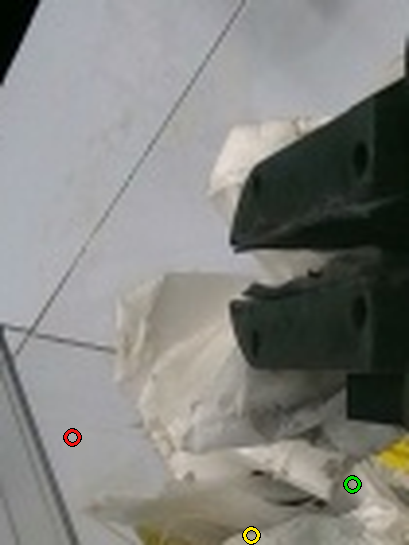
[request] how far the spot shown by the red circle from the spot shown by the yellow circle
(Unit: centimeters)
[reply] 4.8 cm
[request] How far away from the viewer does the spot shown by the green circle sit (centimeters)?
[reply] 18.2 cm
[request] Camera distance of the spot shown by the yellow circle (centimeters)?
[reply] 19.5 cm
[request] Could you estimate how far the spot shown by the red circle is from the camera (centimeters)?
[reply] 19.9 cm
